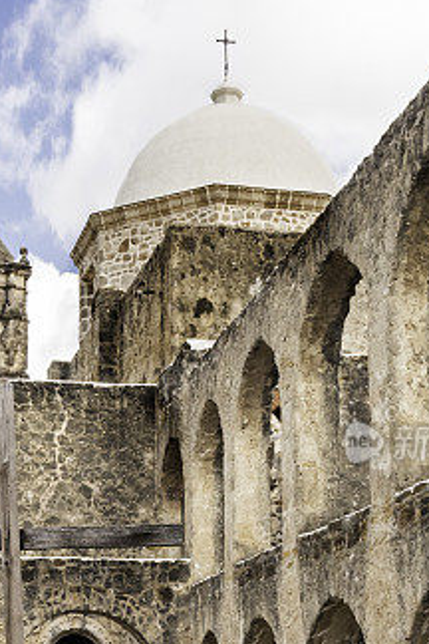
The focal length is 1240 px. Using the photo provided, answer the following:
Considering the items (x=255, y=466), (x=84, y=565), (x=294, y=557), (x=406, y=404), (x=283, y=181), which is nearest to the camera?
(x=406, y=404)

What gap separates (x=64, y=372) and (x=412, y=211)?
17.0 m

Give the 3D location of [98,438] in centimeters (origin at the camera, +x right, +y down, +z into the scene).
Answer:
(-173, 173, 1833)

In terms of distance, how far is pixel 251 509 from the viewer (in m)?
13.6

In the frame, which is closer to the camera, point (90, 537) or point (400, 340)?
point (90, 537)

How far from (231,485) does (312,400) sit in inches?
98.2

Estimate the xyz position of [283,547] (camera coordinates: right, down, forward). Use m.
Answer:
(0.66, 2.16, 11.77)

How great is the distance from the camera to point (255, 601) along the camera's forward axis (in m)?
12.8

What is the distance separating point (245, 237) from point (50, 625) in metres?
6.49

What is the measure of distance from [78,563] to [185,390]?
273 cm

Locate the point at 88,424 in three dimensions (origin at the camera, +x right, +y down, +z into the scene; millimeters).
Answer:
(-1882, 1527, 18336)

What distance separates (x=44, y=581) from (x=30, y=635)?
0.83 metres

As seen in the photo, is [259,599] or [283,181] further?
[283,181]

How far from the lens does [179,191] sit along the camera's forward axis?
21.5 metres

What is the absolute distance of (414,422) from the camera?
936 cm

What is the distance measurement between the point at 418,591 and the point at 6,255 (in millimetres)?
15848

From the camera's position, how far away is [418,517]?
8.74m

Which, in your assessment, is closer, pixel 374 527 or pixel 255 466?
pixel 374 527

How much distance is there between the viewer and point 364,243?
1010 cm

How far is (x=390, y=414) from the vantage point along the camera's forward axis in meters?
9.42

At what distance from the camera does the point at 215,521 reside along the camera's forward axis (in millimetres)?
16097

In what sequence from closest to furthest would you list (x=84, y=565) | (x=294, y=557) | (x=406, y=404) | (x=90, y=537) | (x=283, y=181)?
(x=90, y=537) → (x=406, y=404) → (x=294, y=557) → (x=84, y=565) → (x=283, y=181)

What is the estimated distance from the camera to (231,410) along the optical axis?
14.1 meters
